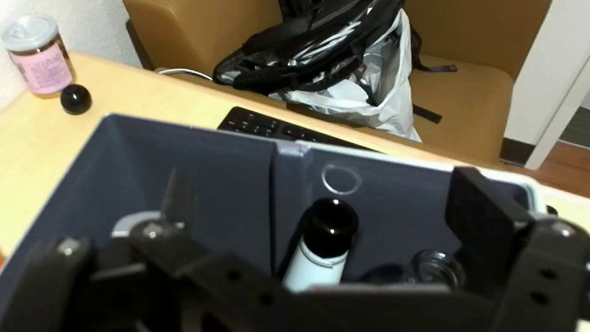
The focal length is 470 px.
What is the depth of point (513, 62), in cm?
120.8
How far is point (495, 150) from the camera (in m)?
1.112
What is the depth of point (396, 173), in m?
0.223
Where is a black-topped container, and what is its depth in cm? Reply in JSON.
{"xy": [330, 228], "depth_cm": 23.0}
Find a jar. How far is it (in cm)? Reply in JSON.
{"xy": [40, 61], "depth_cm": 74.3}
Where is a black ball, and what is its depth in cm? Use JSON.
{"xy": [75, 100], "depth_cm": 75.7}
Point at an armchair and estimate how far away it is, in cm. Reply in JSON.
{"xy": [471, 17], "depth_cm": 117.1}
